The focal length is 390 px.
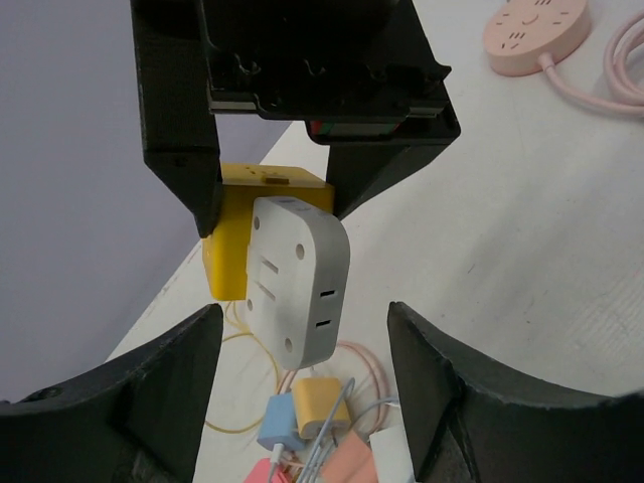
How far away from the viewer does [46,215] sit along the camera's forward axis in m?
0.557

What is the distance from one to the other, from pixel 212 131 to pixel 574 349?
0.909 feet

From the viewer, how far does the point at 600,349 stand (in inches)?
10.30

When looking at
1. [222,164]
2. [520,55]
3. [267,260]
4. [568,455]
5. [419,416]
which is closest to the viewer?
[568,455]

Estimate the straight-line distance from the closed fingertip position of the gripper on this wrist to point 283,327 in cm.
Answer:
1.7

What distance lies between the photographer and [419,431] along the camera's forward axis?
0.108 meters

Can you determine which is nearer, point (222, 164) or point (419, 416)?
point (419, 416)

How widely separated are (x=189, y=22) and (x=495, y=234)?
29.8 cm

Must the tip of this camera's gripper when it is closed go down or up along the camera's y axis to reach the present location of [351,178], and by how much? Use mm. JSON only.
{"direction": "up", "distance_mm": 55}

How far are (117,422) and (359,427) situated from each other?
0.300 metres

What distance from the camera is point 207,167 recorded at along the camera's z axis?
0.413ft

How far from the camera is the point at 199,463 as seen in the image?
421 millimetres

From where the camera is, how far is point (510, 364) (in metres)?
0.290

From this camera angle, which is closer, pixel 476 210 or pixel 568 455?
pixel 568 455

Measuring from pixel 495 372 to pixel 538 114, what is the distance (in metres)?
0.374

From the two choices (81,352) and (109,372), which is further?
(81,352)

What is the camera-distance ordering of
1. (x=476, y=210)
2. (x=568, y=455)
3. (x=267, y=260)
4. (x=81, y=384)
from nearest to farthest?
(x=568, y=455), (x=81, y=384), (x=267, y=260), (x=476, y=210)

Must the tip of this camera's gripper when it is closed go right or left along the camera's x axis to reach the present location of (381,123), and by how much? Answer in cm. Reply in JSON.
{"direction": "right", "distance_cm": 2.5}

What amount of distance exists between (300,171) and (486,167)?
0.800 ft

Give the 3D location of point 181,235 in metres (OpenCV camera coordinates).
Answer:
(-0.254, -0.015, 0.677)

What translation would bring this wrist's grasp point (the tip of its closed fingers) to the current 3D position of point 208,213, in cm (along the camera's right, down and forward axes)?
(-4.0, -3.7, 1.1)

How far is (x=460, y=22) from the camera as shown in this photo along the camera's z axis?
52.1 cm

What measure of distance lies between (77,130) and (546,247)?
0.590m

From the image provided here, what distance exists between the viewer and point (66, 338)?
2.107 feet

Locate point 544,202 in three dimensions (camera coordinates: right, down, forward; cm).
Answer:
(18.5, -3.6, 33.3)

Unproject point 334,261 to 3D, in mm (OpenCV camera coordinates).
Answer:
(2, 6, 141)

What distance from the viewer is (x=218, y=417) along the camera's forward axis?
1.436ft
